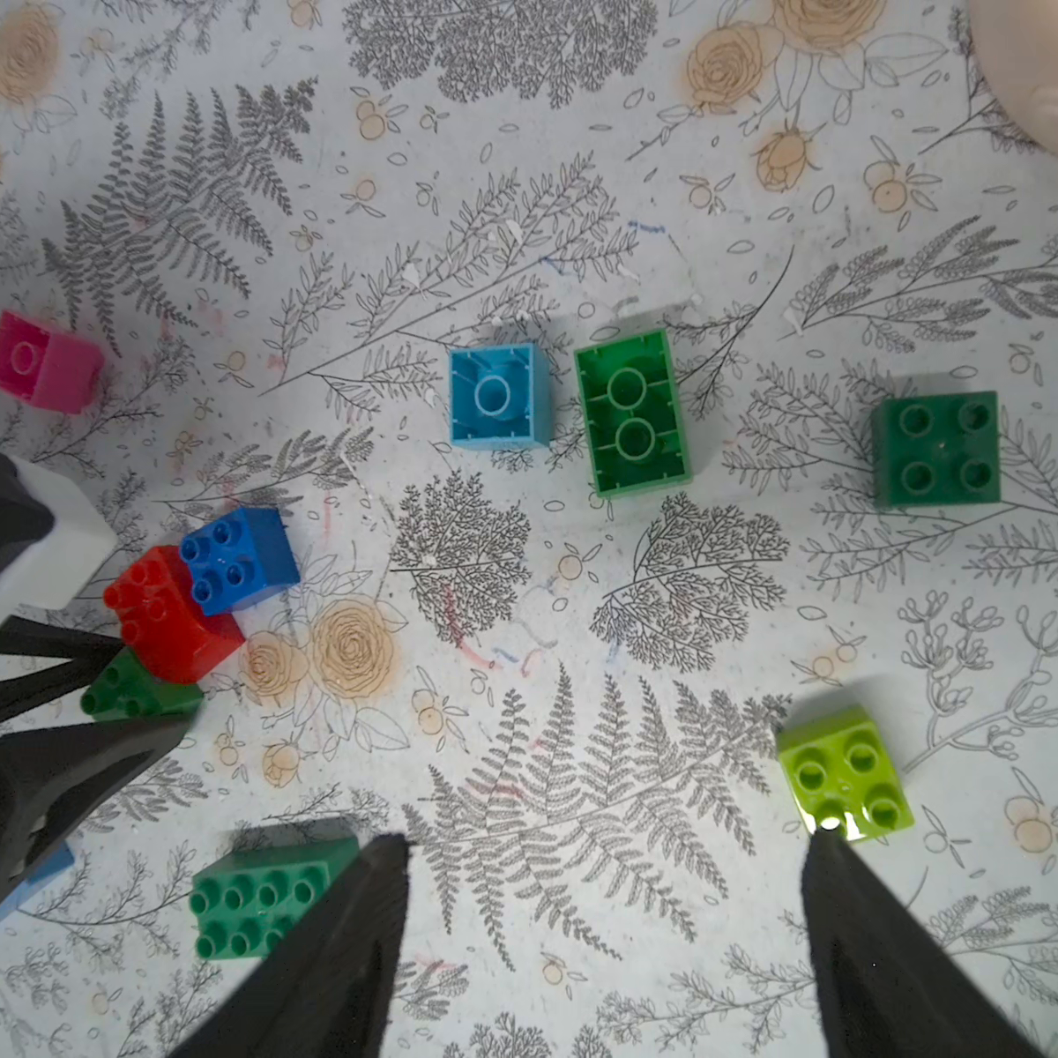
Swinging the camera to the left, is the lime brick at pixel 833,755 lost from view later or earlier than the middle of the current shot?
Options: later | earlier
earlier
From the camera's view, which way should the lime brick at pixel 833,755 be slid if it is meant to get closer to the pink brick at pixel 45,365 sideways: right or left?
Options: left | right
left
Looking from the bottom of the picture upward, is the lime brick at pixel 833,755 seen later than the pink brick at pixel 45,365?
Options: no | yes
no
